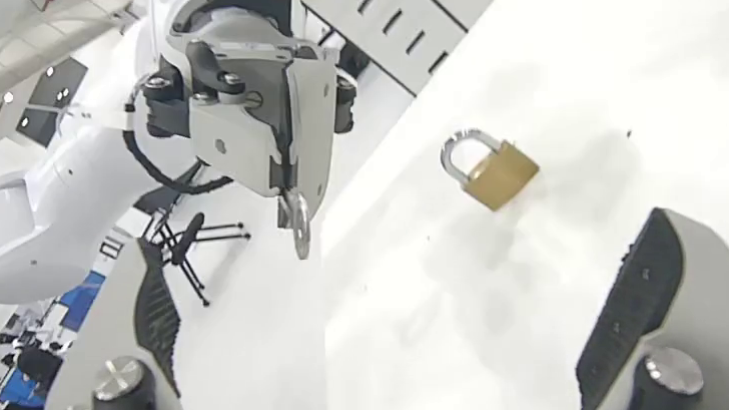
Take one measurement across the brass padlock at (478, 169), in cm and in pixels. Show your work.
True size ≈ 4.1 cm
Edge pixels: (462, 186), (507, 141)
Size in pixels = sqrt((507 - 462)^2 + (186 - 141)^2) = 64 px
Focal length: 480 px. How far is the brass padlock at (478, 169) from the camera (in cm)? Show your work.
Distance from the camera = focal length * true size / size in pixels = 480 * 4.1 / 64 = 30.7 cm
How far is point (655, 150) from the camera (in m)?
0.241
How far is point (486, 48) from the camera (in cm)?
46.9
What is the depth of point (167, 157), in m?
0.280
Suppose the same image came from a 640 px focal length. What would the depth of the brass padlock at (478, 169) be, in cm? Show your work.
Distance from the camera = focal length * true size / size in pixels = 640 * 4.1 / 64 = 41.0 cm
